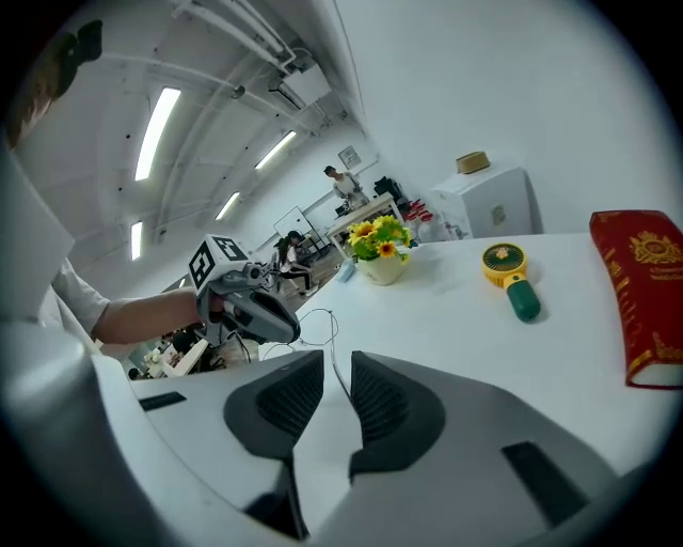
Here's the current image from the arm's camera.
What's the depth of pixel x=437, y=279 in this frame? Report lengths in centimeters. Depth: 32.0cm.
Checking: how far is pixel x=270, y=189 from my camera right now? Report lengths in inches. The depth is 197.7in.
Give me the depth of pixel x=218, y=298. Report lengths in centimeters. Around 19.2cm.
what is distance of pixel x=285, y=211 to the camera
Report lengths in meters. Looks like 5.319m.
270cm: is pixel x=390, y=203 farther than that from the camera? nope
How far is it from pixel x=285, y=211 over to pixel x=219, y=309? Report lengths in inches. Best guess: 230.1in.
